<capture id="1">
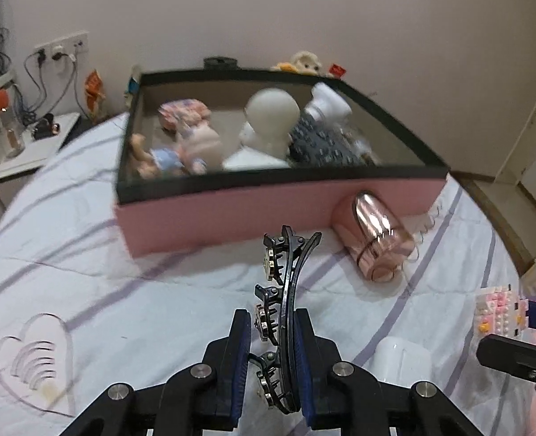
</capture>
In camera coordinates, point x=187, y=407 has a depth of 2.3 inches.
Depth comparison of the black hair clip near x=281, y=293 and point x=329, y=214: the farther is point x=329, y=214.
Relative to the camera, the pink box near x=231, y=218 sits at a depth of 7.0 inches.
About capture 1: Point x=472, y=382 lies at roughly 5.1 inches from the camera.
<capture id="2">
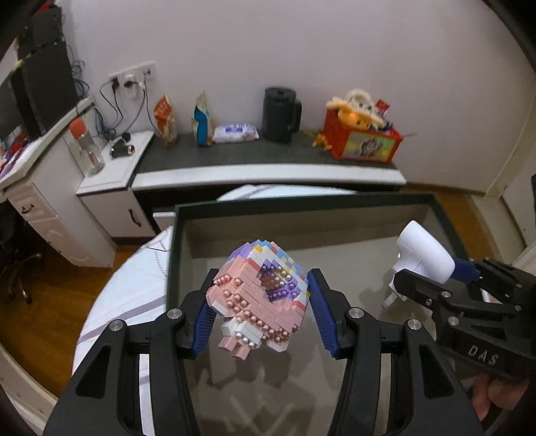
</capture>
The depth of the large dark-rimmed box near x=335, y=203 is 7.1 inches.
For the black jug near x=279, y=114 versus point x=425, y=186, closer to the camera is the black jug near x=279, y=114.
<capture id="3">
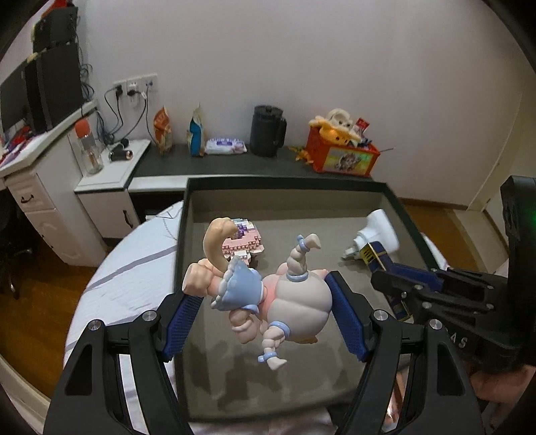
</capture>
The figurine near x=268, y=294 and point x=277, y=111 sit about 36.4 inches from each other.
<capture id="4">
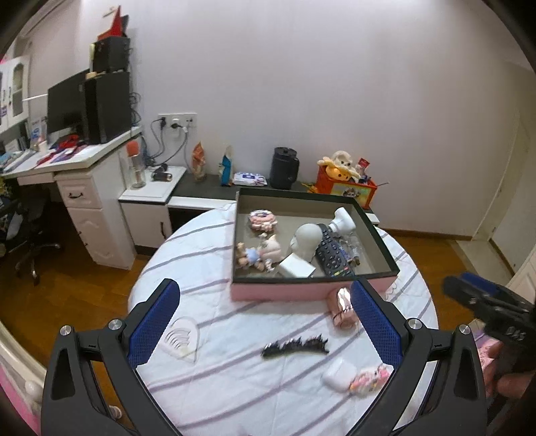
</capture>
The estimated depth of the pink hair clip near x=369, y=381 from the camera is 6.8 inches.
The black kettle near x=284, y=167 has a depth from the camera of 44.2 inches.
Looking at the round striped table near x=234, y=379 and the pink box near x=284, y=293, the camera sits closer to the round striped table.
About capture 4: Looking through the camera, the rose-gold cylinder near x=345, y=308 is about 10.4 inches away.
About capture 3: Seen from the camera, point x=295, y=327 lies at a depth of 3.3 inches.
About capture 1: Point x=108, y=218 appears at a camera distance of 7.4 inches.
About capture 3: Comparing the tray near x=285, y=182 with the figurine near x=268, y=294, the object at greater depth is the tray.
